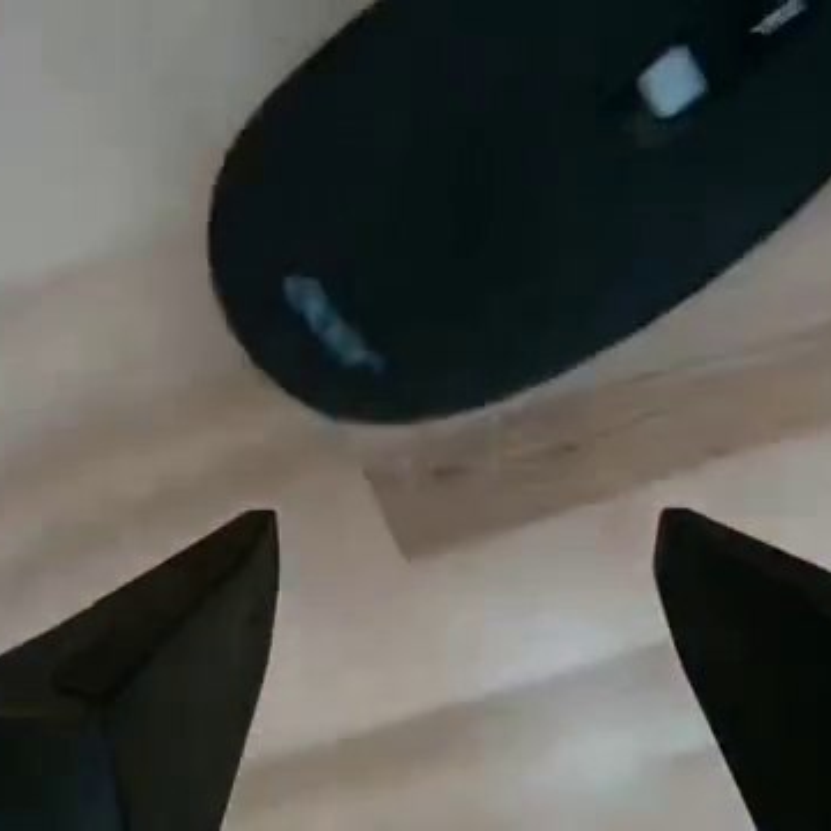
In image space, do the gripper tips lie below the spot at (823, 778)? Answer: no
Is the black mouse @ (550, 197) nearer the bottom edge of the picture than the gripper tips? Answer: no
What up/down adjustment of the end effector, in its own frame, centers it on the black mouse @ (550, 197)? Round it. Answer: up: 5 cm
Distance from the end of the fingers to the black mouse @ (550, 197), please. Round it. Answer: 5 cm
